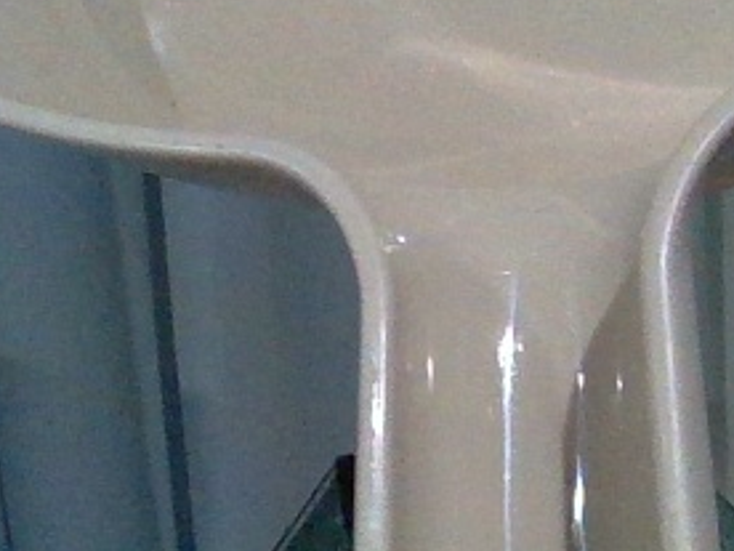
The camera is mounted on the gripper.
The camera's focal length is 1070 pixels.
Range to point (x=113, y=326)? Roughly 28.5 inches
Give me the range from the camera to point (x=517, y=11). Roughly 6.8 inches
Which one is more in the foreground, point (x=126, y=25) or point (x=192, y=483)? Point (x=126, y=25)
